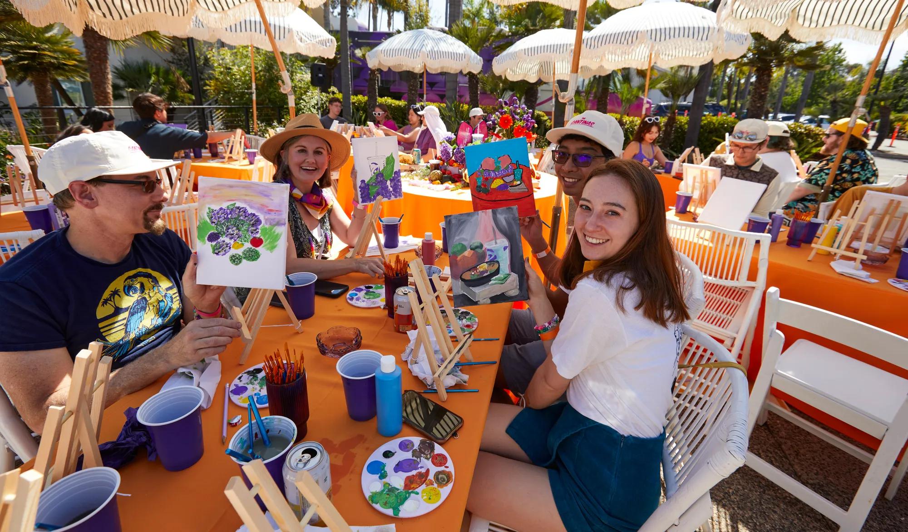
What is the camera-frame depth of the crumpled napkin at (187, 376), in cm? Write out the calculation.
Edges: (220, 362), (202, 408)
Actual size parallel to the image plane ≈ 17.3 cm
Size in pixels = √((220 − 202)² + (408 − 362)²) = 49 px
Focal length ≈ 410 px
Depth = focal length × actual size ÷ size in pixels = 410 × 17.3 ÷ 49 = 144.8 cm
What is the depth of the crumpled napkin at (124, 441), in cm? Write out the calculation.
Edges: (136, 408), (150, 460)
Actual size parallel to the image plane ≈ 14.9 cm
Size in pixels = √((150 − 136)² + (460 − 408)²) = 54 px
Depth = focal length × actual size ÷ size in pixels = 410 × 14.9 ÷ 54 = 113.1 cm
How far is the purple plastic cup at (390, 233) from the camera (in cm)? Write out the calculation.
Edges: (390, 217), (390, 248)
Actual size parallel to the image plane ≈ 21.6 cm
Size in pixels = 248 − 217 = 31 px
Depth = focal length × actual size ÷ size in pixels = 410 × 21.6 ÷ 31 = 285.7 cm
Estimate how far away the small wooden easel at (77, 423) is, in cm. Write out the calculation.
Edges: (100, 343), (44, 486)
Actual size parallel to the image plane ≈ 33.9 cm
Size in pixels = √((100 − 44)² + (486 − 343)²) = 154 px
Depth = focal length × actual size ÷ size in pixels = 410 × 33.9 ÷ 154 = 90.3 cm
